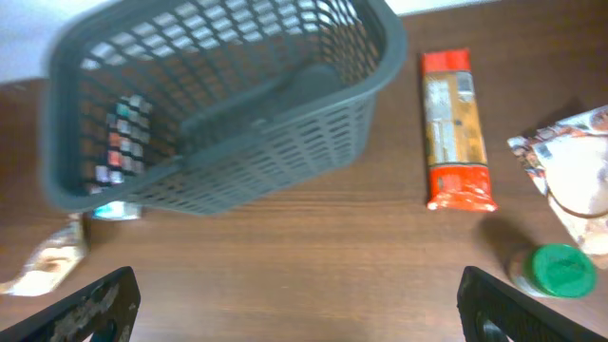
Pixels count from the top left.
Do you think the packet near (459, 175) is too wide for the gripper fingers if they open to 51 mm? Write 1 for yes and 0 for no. 1
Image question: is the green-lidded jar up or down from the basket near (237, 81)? down
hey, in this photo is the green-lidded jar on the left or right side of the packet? right
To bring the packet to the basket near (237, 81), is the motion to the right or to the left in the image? left
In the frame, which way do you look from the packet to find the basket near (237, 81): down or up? up
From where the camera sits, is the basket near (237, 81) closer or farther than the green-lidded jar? farther
